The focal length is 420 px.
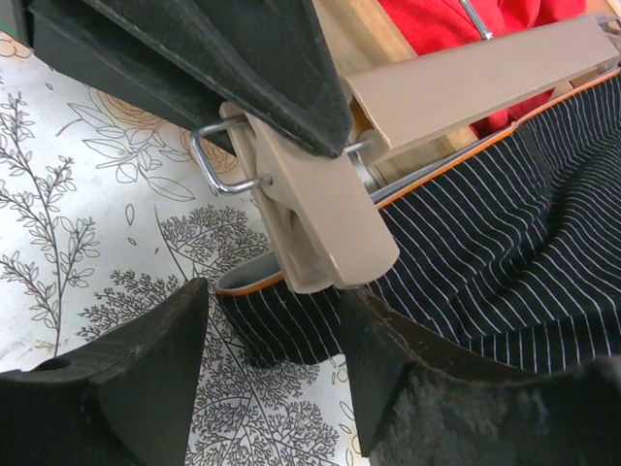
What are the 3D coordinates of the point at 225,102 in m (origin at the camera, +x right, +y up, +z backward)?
(-0.022, 0.034, -0.109)

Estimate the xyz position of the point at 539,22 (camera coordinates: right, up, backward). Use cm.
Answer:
(15.5, 14.3, -30.0)

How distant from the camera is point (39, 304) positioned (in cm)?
14.0

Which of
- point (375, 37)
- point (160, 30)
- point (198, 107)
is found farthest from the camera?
point (375, 37)

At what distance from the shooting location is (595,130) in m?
0.249

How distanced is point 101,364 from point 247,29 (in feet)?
0.252

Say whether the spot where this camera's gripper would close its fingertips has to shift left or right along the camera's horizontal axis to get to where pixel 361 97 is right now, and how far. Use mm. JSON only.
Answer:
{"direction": "right", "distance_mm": 28}

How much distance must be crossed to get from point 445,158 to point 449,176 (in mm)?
13

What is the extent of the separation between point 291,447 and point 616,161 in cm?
22.7

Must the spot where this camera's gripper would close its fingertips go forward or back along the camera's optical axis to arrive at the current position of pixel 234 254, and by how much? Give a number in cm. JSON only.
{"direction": "forward", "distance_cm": 3.2}

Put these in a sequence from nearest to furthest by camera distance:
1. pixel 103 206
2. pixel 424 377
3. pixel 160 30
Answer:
pixel 424 377, pixel 160 30, pixel 103 206

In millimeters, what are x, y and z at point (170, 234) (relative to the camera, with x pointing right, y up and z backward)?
(-58, -1, -170)

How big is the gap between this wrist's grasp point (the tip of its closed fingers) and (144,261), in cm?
5.4

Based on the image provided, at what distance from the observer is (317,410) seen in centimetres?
17.6

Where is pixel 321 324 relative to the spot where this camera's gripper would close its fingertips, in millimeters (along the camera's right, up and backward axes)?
(18, -14, -5)

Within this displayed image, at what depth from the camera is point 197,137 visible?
0.109 meters

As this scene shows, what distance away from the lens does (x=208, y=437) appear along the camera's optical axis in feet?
0.502

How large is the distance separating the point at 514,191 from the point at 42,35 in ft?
0.596

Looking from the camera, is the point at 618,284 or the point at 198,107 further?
the point at 618,284

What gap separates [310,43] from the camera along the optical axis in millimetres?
103

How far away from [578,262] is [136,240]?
0.601ft

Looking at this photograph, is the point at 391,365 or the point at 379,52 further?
the point at 379,52

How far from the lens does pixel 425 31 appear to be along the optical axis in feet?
0.701

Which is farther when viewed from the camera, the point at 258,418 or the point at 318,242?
the point at 258,418

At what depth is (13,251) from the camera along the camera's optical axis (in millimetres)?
141

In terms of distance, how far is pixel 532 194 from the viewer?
0.193 meters
